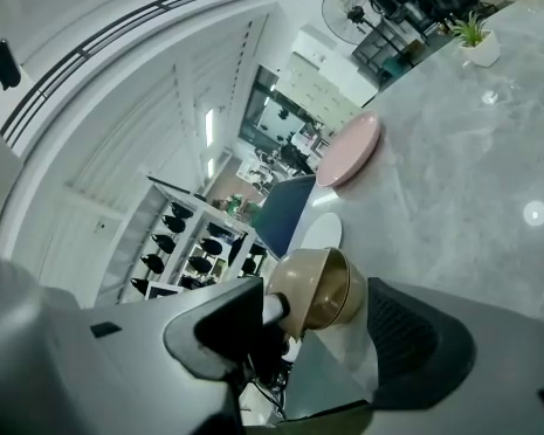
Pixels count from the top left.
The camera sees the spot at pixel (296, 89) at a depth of 9.2 feet.
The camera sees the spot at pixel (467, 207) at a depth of 0.4 feet.
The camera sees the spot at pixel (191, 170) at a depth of 14.7 feet.
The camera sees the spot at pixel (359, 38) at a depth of 5.5 feet.
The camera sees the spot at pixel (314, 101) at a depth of 9.4 feet.
